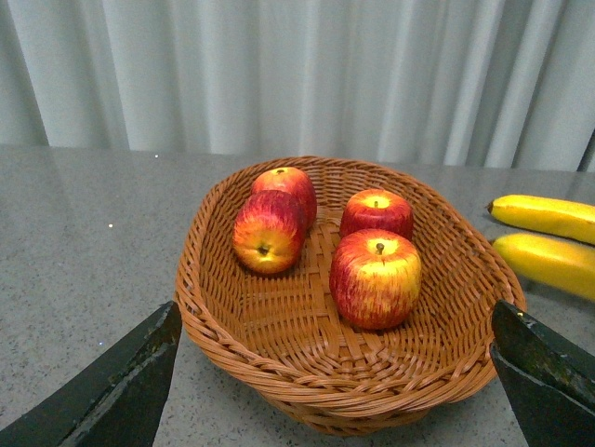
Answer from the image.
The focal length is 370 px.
depth from camera for the surface at (85, 377)
Report lengths in metres. 0.070 m
depth from camera for the surface at (156, 235)
Report lengths in metres. 0.416 m
depth from camera for the surface at (507, 115)
Report lengths in metres. 0.622 m
depth from camera for the surface at (406, 405)
Report lengths in metres. 0.168 m
depth from camera for the surface at (29, 36)
Report lengths in metres. 0.582 m
depth from camera for the surface at (258, 15)
Report lengths in metres. 0.584 m
1 m: is the surface at (276, 36) farther than that from the camera? no
